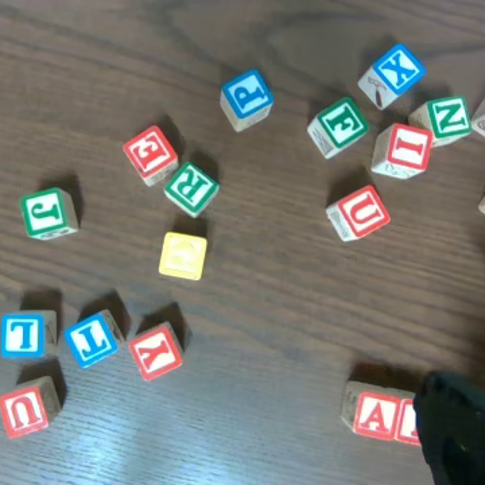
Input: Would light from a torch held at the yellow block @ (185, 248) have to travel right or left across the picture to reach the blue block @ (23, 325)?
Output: left
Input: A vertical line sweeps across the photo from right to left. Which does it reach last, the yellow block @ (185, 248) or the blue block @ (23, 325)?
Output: the blue block
